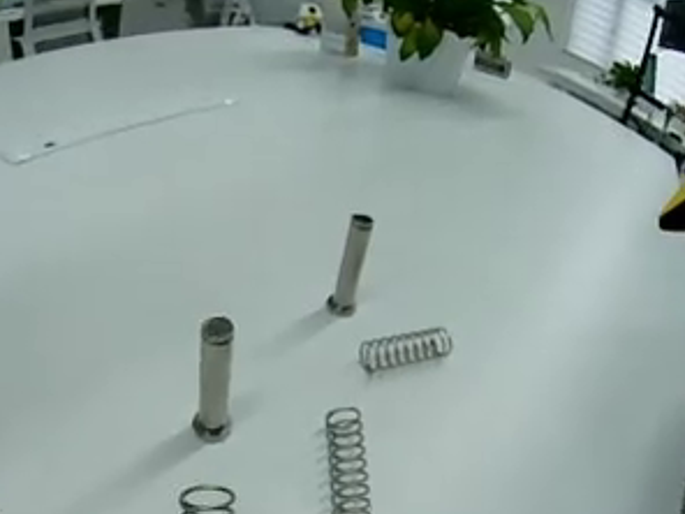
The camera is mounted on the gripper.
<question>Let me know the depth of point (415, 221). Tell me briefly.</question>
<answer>Looking through the camera, point (415, 221) is about 396 mm away.</answer>
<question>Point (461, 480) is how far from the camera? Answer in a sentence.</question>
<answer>In this image, the depth of point (461, 480) is roughly 201 mm.</answer>
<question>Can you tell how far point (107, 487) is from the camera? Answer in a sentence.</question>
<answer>Seen from the camera, point (107, 487) lies at a depth of 157 mm.</answer>
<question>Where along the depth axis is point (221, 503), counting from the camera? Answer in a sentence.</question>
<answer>As far as I can tell, point (221, 503) is 165 mm from the camera.</answer>
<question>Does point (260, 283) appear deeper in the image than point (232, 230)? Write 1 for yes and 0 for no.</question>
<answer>0</answer>
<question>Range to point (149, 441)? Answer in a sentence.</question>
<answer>As far as I can tell, point (149, 441) is 180 mm from the camera.</answer>
